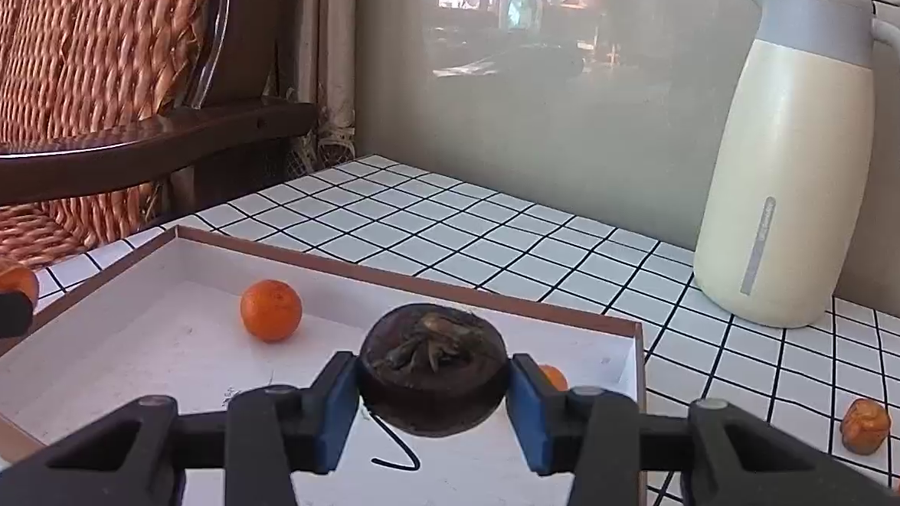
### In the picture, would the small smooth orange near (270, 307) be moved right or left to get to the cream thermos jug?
right

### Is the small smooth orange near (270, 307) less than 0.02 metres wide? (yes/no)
no

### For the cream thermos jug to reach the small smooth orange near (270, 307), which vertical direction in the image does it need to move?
down

